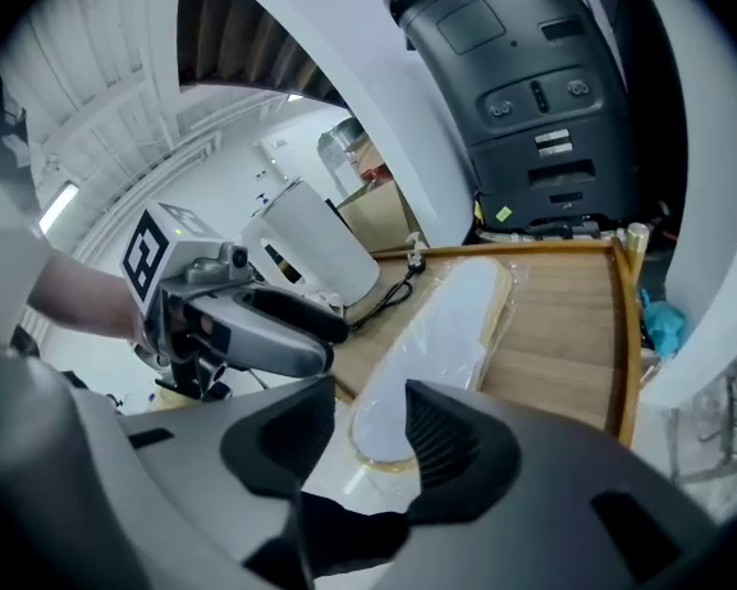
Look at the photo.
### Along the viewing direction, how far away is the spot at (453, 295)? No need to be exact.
227 mm

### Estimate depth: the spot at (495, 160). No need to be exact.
465 mm

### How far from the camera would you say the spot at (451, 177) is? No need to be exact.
707 mm

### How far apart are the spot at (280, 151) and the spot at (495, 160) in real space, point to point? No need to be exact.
3492 mm

